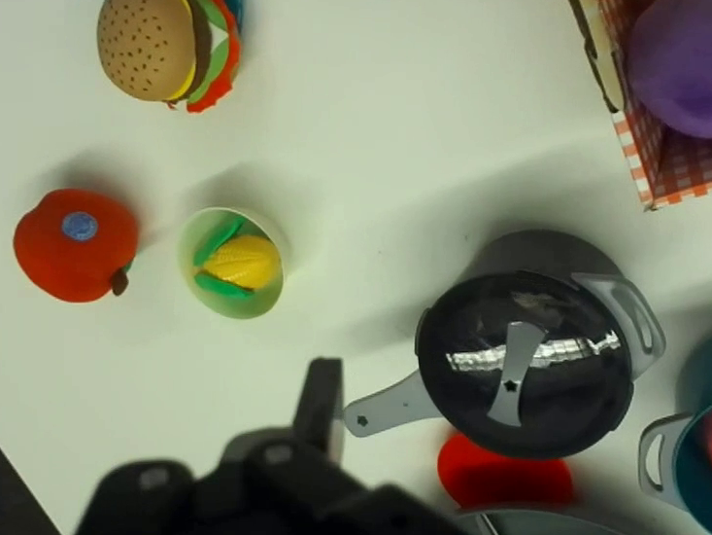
Relative to the camera, point (20, 529) sits at a depth of 212.8 cm.
From the viewpoint of this photo, the grey handle seen at (516, 378) is 35.9 cm away.
The distance from the lid seen at (570, 381) to the grey handle seen at (516, 378) is 2.7 cm.
From the lens, the lid seen at (570, 381) is about 35.4 cm away.
